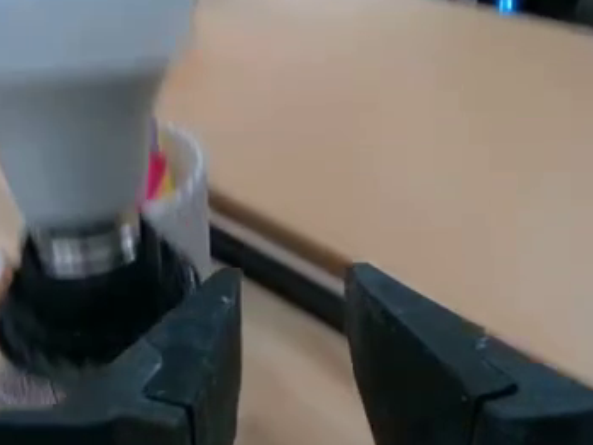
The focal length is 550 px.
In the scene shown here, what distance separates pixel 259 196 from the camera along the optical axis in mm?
499

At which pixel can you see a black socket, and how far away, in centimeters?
[82,317], 14.4 centimeters

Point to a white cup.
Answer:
[181,190]

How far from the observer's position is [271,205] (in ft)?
1.612

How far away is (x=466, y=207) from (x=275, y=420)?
0.894 ft

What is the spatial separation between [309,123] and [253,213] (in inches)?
6.62

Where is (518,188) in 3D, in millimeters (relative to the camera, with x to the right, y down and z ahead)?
(203, -32, 530)

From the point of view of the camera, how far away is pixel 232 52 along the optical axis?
2.468 feet

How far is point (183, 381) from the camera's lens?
6.3 centimetres

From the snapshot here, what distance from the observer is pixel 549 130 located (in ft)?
2.034

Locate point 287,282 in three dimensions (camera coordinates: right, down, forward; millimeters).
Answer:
(-8, 43, 406)

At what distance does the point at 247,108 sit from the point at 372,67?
0.199 metres

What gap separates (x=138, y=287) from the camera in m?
0.148

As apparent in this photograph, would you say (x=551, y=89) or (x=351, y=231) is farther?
(x=551, y=89)

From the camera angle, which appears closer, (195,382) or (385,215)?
(195,382)

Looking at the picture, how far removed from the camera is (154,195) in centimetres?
32.7

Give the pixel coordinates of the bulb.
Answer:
(48, 36)

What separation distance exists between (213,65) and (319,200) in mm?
317

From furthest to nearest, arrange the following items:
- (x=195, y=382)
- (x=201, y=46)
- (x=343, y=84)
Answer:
(x=201, y=46), (x=343, y=84), (x=195, y=382)

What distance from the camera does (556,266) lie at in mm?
450
